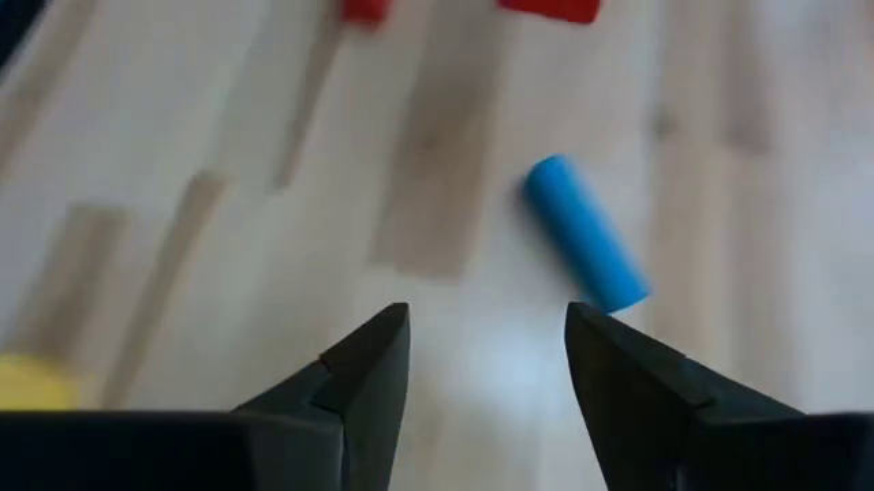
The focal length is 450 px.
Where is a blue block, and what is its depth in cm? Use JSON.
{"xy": [583, 250], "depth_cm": 19.9}
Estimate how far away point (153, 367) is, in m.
0.18
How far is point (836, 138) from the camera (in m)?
0.26
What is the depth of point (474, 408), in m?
0.19
